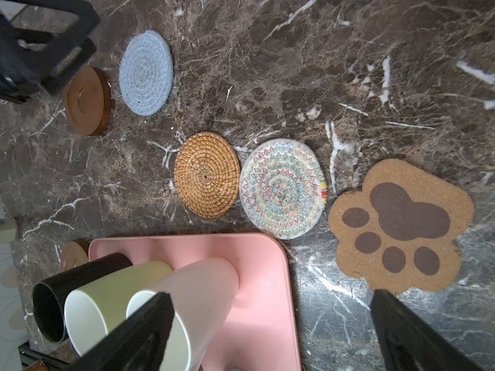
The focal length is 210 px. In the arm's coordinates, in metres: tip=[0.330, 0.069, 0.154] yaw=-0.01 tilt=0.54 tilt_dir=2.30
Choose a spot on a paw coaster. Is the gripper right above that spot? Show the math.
Paw coaster: at (397, 224)
Where the gripper would land: (322, 223)
Offset right in the picture ≈ 0.071 m
Offset up in the picture ≈ 0.008 m
Picture right, in the arm's axes = (cos(yaw), sin(yaw)) = (cos(-0.01), sin(-0.01)) = (1.000, -0.010)
Picture up, in the arm's axes = (-sin(yaw), cos(yaw)) = (0.010, 1.000)
Move = offset right × picture right + offset up × picture up = 0.071 × (1.000, -0.010) + 0.008 × (0.010, 1.000) = (0.071, 0.007) m
New position = tip + move = (0.330, 0.069) + (0.071, 0.007) = (0.401, 0.076) m
Distance to move = √(0.071² + 0.007²) = 0.071 m
Lined up (within 0.02 m)? 0.071 ≥ 0.02, so no
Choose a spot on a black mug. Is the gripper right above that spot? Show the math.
Black mug: at (59, 286)
Where the gripper would land: (322, 223)
Offset right in the picture ≈ -0.322 m
Offset up in the picture ≈ -0.091 m
Picture right, in the arm's axes = (cos(yaw), sin(yaw)) = (cos(-0.01), sin(-0.01)) = (1.000, -0.010)
Picture up, in the arm's axes = (-sin(yaw), cos(yaw)) = (0.010, 1.000)
Move = offset right × picture right + offset up × picture up = -0.322 × (1.000, -0.010) + (-0.091) × (0.010, 1.000) = (-0.323, -0.088) m
New position = tip + move = (0.330, 0.069) + (-0.323, -0.088) = (0.007, -0.019) m
Distance to move = √((-0.323)² + (-0.088)²) = 0.335 m
Lined up (within 0.02 m)? 0.335 ≥ 0.02, so no
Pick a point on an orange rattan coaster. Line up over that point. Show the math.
Orange rattan coaster: at (207, 165)
Where the gripper would land: (322, 223)
Offset right in the picture ≈ -0.149 m
Offset up in the picture ≈ 0.059 m
Picture right, in the arm's axes = (cos(yaw), sin(yaw)) = (cos(-0.01), sin(-0.01)) = (1.000, -0.010)
Picture up, in the arm's axes = (-sin(yaw), cos(yaw)) = (0.010, 1.000)
Move = offset right × picture right + offset up × picture up = -0.149 × (1.000, -0.010) + 0.059 × (0.010, 1.000) = (-0.148, 0.060) m
New position = tip + move = (0.330, 0.069) + (-0.148, 0.060) = (0.182, 0.129) m
Distance to move = √((-0.148)² + 0.060²) = 0.160 m
Lined up before the move (within 0.02 m)? 0.160 ≥ 0.02, so no
